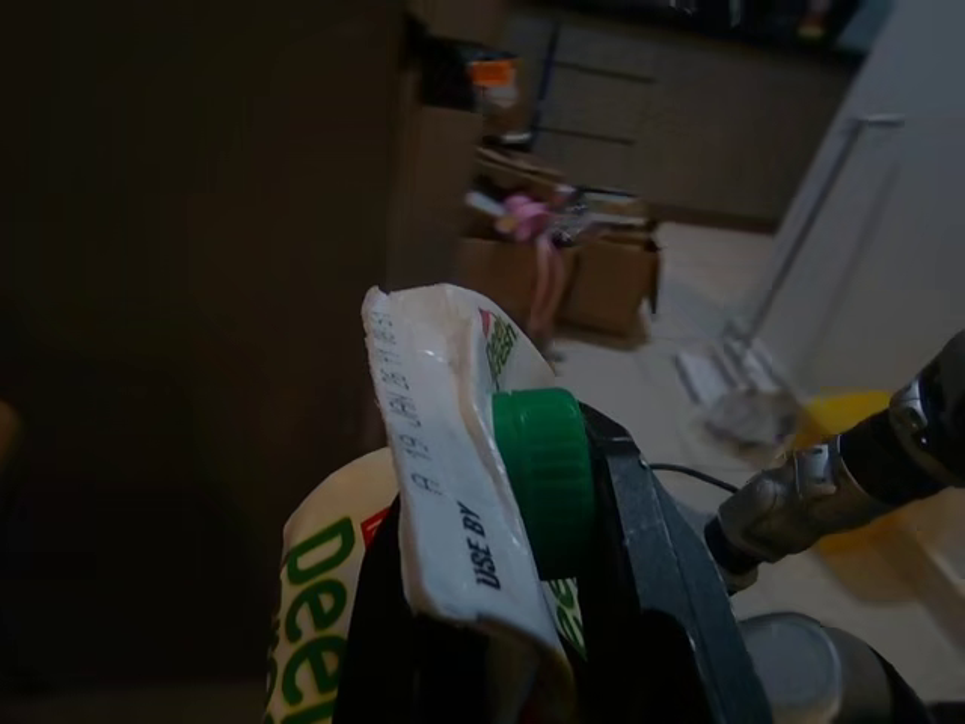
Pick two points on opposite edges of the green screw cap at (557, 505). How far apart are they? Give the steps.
Actual span ≈ 2.5 cm
Endpoints: (531, 390), (573, 575)
Apparent span = √((573 − 531)² + (575 − 390)²) = 190 px
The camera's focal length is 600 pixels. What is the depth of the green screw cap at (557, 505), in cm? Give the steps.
Distance from the camera = focal length × actual span ÷ apparent span = 600 × 2.5 ÷ 190 = 7.9 cm
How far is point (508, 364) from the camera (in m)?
0.108
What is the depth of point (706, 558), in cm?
6.9
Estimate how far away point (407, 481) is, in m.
0.064
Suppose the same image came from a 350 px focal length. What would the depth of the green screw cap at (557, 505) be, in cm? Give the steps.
Distance from the camera = focal length × actual span ÷ apparent span = 350 × 2.5 ÷ 190 = 4.6 cm
